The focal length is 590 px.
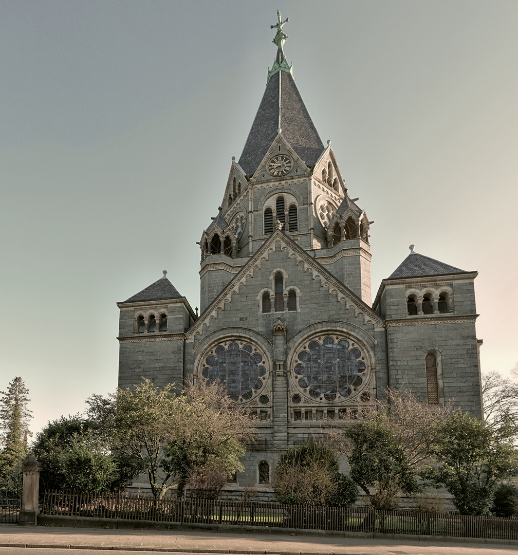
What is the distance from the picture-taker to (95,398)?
98.8 feet

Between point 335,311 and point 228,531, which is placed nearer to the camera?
point 228,531

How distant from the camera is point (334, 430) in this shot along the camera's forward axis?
3438 centimetres

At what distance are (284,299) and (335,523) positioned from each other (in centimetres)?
1668

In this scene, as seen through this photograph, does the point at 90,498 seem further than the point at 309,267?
No

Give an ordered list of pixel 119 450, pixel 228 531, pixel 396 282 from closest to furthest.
pixel 228 531 < pixel 119 450 < pixel 396 282

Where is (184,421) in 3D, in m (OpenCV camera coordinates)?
(-3.50, 6.76, 27.73)

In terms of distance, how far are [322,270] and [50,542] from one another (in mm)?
23535

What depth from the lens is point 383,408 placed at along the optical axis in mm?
32938

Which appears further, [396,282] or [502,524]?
[396,282]

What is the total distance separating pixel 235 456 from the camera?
29.0 meters

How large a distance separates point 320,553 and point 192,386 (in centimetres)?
1620

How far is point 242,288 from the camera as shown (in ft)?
128

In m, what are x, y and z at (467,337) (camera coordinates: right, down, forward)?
(12.20, 3.50, 34.41)

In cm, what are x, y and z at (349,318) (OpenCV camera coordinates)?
(562, 255, 3672)

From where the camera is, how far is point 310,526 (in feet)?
78.9

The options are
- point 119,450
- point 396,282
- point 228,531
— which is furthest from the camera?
point 396,282

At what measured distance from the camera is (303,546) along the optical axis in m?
21.1

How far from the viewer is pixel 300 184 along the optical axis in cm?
4806

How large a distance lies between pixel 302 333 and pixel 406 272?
7676 millimetres

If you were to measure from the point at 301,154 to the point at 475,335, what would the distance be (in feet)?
75.0

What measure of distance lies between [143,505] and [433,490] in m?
16.3

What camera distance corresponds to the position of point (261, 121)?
55.3 m
